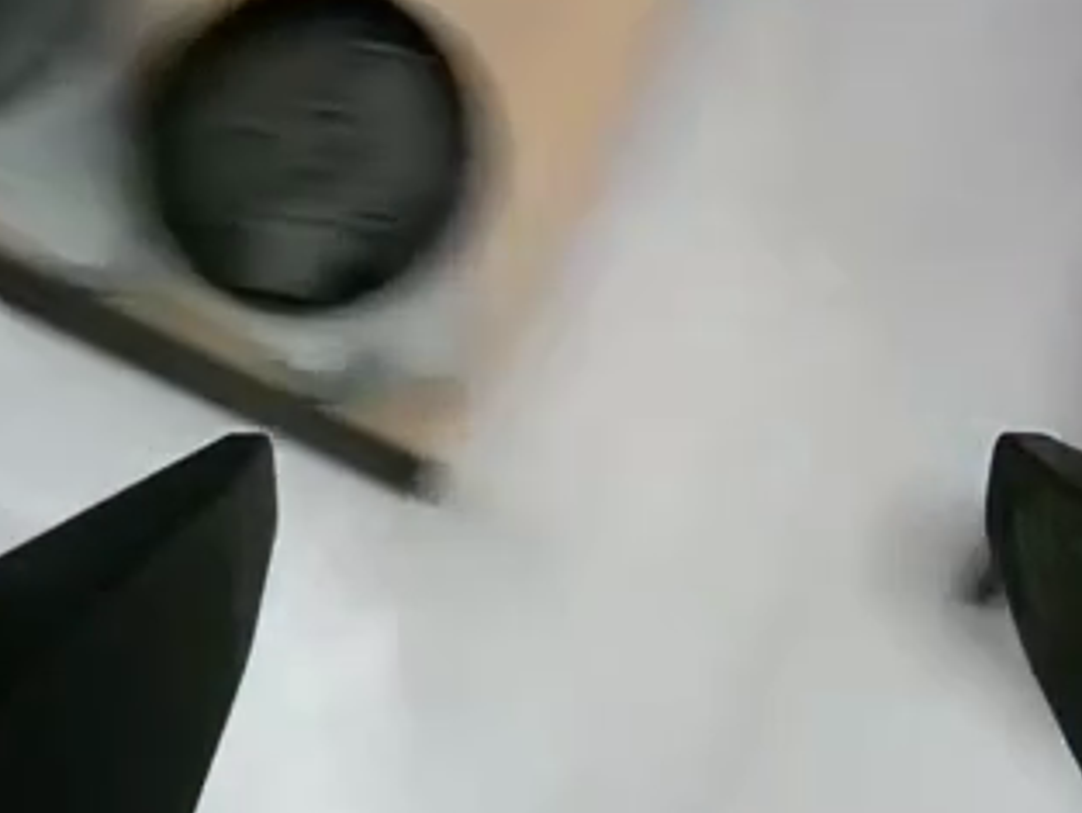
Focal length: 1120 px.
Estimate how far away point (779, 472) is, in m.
0.46
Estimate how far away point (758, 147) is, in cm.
48.7
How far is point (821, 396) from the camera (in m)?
0.47
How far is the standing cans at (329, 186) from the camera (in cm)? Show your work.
True size: about 5.1 cm
Edges: (151, 231), (493, 146)
Size in the image = sqrt((493 - 151)^2 + (231 - 146)^2) = 352 px
Depth = focal length * true size / size in the image = 1120 * 5.1 / 352 = 16.2 cm
